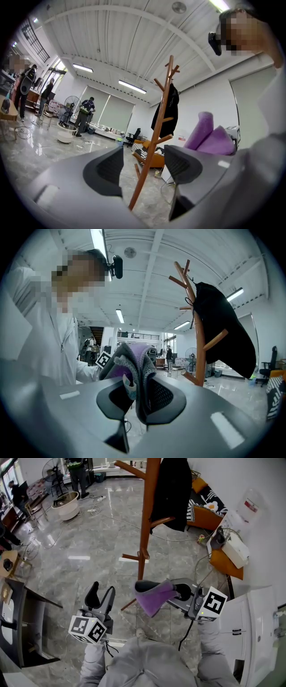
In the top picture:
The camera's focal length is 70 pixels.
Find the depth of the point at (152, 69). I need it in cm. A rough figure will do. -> Around 189 cm.
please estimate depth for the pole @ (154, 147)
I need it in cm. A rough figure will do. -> Around 29 cm.
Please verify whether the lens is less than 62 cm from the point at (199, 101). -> No.
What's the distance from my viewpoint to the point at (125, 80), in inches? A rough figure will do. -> Around 111 in.
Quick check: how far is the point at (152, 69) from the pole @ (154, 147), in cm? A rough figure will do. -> Around 224 cm.
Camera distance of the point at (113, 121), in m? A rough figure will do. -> Around 3.73 m.
